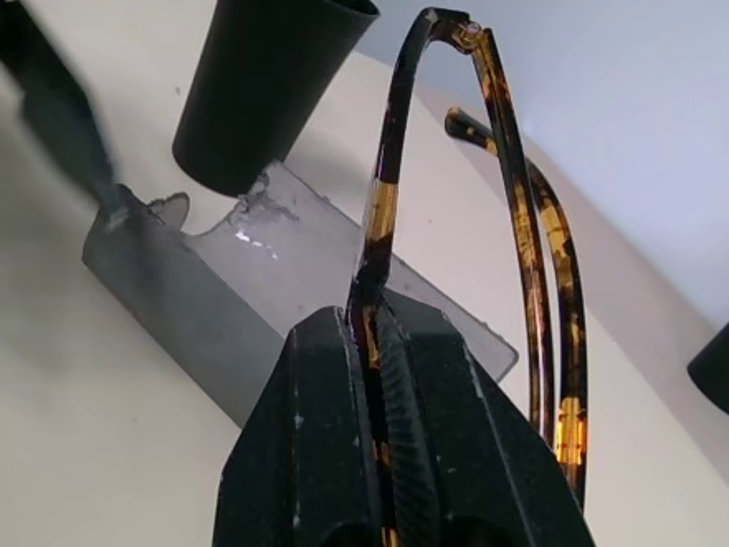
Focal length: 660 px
As seen in the photo, which lies farther from the camera: the spot at (219, 359) or the spot at (301, 382)?
A. the spot at (219, 359)
B. the spot at (301, 382)
A. the spot at (219, 359)
As seen in the photo, which lies farther from the camera: the spot at (50, 341) or the spot at (420, 463)?
A. the spot at (420, 463)
B. the spot at (50, 341)
B. the spot at (50, 341)
As seen in the photo, which lies farther from the camera: the spot at (658, 270) or the spot at (336, 430)?
A. the spot at (658, 270)
B. the spot at (336, 430)
A. the spot at (658, 270)
Work out how far the spot at (433, 346) is from the camera's viewpoint.
A. 125 millimetres
B. 207 millimetres
C. 343 millimetres
D. 76 millimetres
D. 76 millimetres
how far between the spot at (219, 359) and the spot at (50, 341)
A. 28 millimetres
B. 14 millimetres
C. 7 millimetres
D. 57 millimetres
D. 57 millimetres
Distance between the spot at (658, 270) and the spot at (420, 463) please
A. 688 millimetres
B. 313 millimetres
A. 688 millimetres
